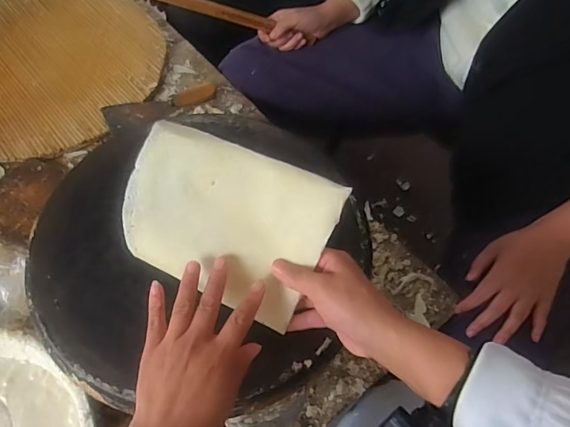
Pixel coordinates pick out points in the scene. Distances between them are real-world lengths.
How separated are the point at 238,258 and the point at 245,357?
0.089m

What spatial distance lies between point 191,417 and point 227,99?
599 millimetres

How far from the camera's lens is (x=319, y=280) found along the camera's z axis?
15.11 inches

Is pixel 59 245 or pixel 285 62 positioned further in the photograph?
pixel 285 62

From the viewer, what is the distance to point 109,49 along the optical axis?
84.5 centimetres

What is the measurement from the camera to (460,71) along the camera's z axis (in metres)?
0.676

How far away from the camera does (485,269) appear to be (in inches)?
23.76

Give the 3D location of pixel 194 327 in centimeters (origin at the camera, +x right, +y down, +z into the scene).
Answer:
(-7.7, 9.7, 37.5)

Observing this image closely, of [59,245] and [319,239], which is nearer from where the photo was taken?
[319,239]

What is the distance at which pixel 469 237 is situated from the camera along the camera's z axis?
695 mm

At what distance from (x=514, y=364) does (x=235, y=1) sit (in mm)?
925

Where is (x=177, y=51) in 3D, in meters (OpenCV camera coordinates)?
(-0.209, -0.312, 0.876)

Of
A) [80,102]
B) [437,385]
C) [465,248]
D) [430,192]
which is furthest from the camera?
[430,192]

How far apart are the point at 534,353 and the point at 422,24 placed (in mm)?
729

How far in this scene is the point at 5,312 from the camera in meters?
0.561

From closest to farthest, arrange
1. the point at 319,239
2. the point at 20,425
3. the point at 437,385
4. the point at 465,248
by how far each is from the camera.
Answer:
1. the point at 437,385
2. the point at 319,239
3. the point at 20,425
4. the point at 465,248

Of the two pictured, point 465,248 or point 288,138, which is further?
point 465,248

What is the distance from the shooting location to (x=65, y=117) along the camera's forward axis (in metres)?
0.756

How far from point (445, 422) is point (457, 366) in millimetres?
40

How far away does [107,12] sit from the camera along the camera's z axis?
90.2cm

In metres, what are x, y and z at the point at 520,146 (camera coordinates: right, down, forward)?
(0.307, -0.086, 0.646)

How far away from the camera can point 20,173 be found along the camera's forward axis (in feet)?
2.250

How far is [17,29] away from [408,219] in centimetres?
101.4
